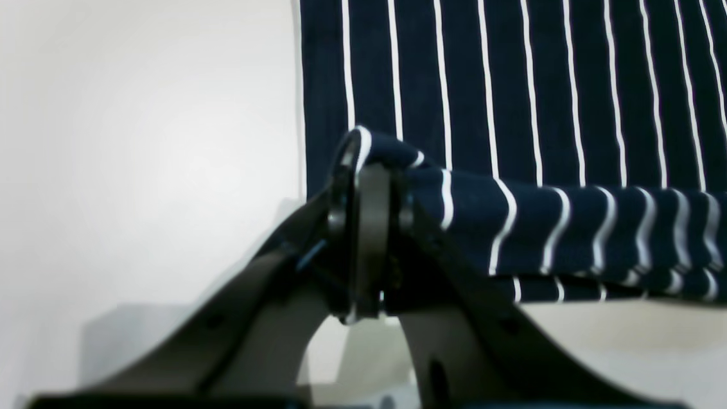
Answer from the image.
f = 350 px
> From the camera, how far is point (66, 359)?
6.6 in
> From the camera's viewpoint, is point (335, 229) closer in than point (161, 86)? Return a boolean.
True
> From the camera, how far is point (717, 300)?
8.0 in
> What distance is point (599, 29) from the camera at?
8.4 in
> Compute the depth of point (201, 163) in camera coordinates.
7.1 in
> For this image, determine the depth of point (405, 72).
7.6 in
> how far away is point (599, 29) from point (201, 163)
9.8 in
